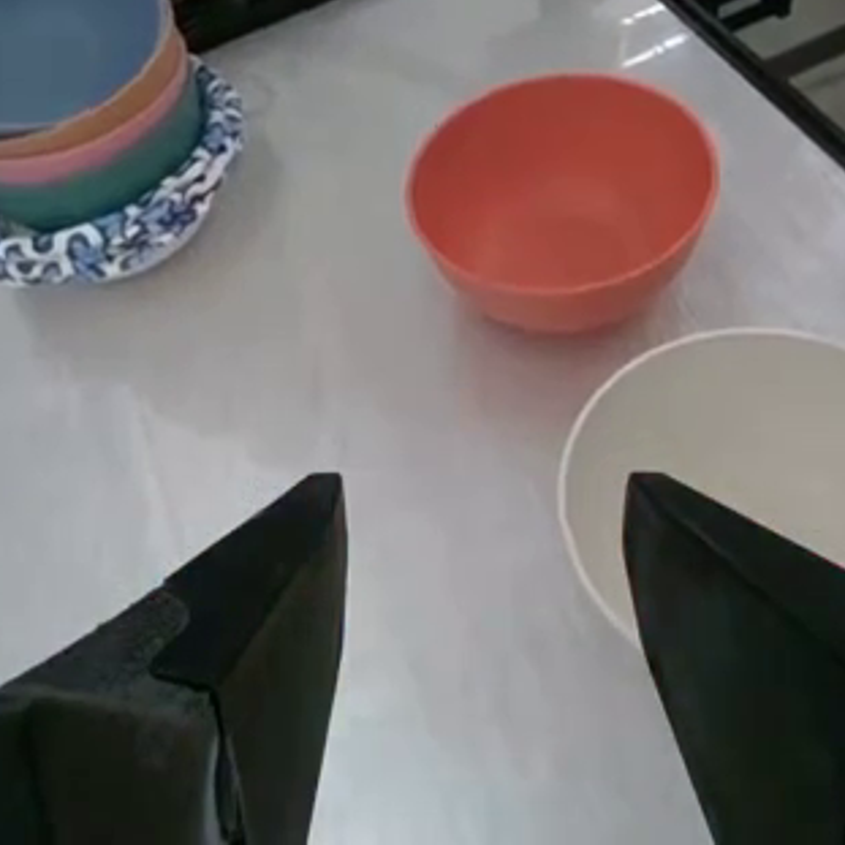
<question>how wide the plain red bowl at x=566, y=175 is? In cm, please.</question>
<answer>15.0 centimetres.</answer>
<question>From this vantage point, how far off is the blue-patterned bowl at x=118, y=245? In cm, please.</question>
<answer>48.6 centimetres.</answer>
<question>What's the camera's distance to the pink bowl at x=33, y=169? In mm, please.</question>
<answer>465 millimetres.</answer>
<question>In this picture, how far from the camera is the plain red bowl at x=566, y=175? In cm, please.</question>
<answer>50.0 centimetres.</answer>
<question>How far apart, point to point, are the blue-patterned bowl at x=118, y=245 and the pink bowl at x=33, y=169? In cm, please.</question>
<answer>5.8 centimetres.</answer>
